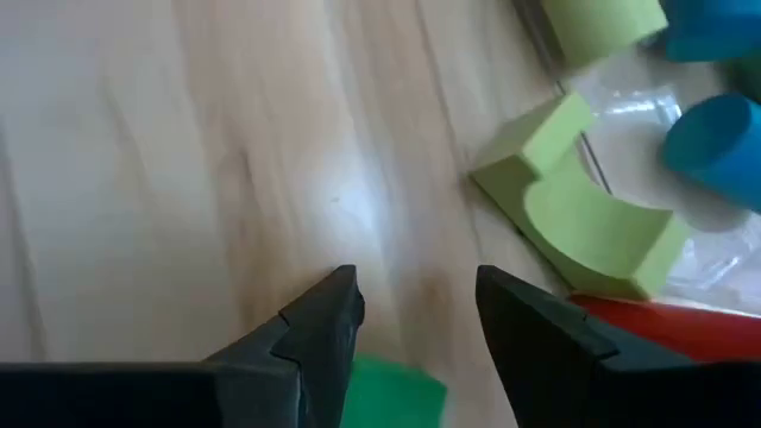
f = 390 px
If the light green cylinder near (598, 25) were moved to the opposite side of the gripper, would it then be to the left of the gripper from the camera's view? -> yes
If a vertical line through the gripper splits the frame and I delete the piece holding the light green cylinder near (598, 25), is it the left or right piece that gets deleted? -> right
